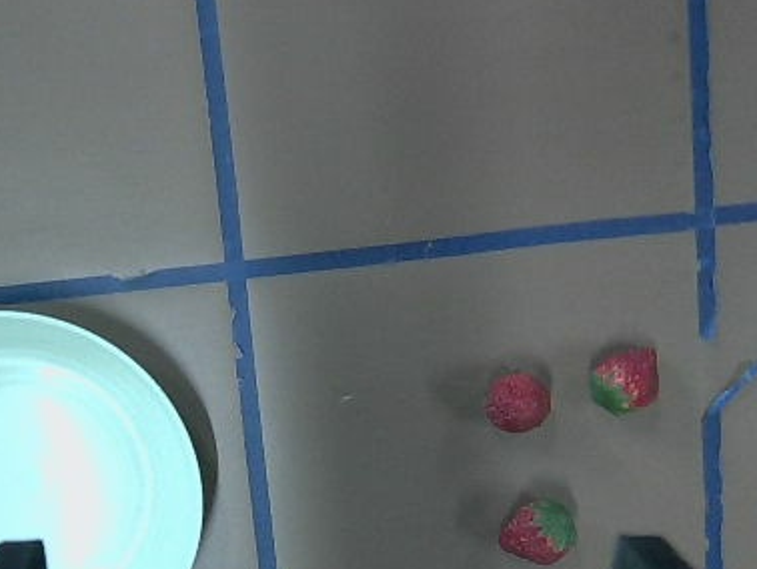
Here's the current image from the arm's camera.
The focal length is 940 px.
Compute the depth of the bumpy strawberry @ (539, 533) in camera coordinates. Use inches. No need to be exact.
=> about 19 inches
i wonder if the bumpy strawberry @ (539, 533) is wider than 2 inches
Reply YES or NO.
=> NO
